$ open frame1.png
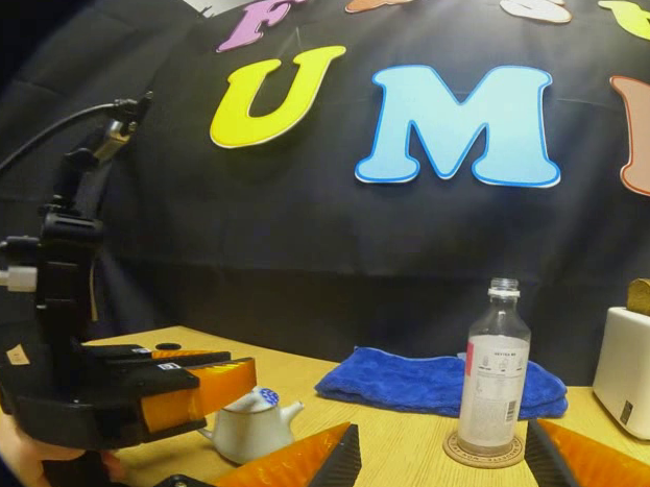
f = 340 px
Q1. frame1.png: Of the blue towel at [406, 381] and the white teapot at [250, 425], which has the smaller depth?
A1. white teapot

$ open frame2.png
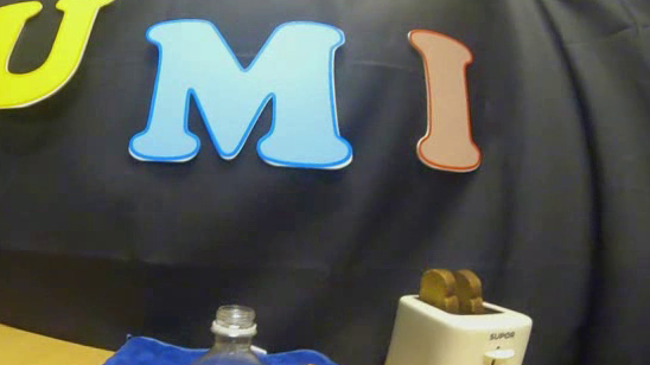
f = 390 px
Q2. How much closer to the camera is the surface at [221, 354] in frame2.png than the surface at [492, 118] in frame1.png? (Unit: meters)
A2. 0.295

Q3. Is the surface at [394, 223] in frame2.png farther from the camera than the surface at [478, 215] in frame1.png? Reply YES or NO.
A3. YES.

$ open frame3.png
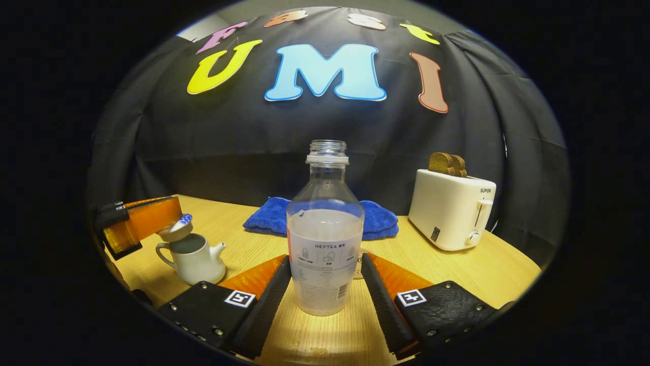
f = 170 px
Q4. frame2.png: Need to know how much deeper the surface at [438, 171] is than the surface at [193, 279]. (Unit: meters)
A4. 0.139

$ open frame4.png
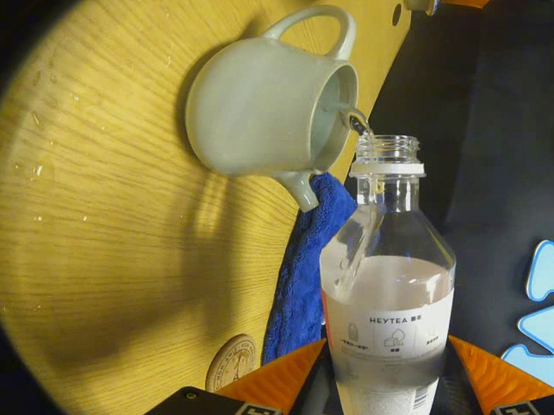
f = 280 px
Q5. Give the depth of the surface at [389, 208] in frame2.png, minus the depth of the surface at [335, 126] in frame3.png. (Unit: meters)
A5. 0.219

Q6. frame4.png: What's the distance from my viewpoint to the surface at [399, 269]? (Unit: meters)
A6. 0.087

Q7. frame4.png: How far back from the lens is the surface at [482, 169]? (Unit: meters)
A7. 0.340

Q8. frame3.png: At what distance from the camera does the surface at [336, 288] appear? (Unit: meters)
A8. 0.111

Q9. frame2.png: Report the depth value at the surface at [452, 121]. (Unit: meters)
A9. 0.706

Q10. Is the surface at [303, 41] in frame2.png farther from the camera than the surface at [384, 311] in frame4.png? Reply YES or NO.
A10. YES.

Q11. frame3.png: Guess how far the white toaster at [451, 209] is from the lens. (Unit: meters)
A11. 0.234

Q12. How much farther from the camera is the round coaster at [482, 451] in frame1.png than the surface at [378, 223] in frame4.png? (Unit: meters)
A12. 0.137

